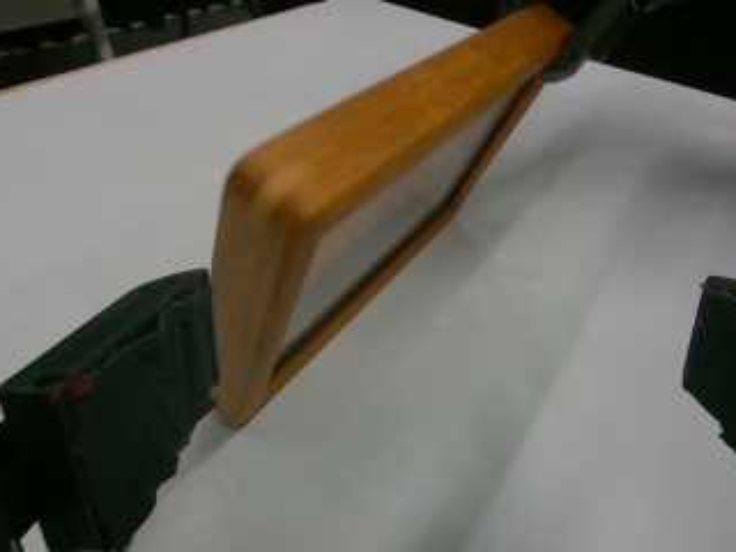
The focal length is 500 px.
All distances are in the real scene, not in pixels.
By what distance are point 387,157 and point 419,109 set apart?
0.02m

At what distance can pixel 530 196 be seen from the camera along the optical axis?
1.005 ft

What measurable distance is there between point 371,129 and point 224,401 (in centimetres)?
10.7

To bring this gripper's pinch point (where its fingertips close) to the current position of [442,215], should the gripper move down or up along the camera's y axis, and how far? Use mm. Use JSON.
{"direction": "up", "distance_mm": 42}

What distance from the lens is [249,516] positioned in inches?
6.46

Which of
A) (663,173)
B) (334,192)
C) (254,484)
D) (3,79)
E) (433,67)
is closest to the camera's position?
(334,192)

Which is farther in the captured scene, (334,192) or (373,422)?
(373,422)

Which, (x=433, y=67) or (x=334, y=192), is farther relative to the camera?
(x=433, y=67)

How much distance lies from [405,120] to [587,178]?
238mm

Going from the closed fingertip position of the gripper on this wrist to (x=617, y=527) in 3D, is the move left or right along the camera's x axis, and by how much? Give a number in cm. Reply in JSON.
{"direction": "right", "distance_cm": 6.7}

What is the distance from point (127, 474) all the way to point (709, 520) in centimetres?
18.9

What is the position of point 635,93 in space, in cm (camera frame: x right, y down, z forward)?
(24.6, -16.8, 43.9)

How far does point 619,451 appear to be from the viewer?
18.3cm

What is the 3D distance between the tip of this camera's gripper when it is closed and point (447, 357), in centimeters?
10.6

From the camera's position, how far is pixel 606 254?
0.880 ft

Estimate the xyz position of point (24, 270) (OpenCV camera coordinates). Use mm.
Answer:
(-159, -3, 242)

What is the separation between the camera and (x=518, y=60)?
0.17m

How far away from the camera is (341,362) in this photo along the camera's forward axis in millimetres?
210

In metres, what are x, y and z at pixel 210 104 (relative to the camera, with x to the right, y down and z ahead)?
(-0.115, -0.126, 0.375)

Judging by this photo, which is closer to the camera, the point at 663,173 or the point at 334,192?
the point at 334,192

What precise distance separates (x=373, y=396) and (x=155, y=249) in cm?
13.7

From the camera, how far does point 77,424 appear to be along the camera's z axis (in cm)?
5.8

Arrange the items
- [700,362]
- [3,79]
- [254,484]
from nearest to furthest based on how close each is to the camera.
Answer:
1. [700,362]
2. [254,484]
3. [3,79]

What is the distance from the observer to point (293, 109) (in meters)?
0.38

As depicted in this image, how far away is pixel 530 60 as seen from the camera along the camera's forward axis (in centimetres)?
16.9

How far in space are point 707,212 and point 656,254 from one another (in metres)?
0.07

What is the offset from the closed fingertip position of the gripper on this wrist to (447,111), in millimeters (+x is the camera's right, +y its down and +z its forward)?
(5, -55, 29)
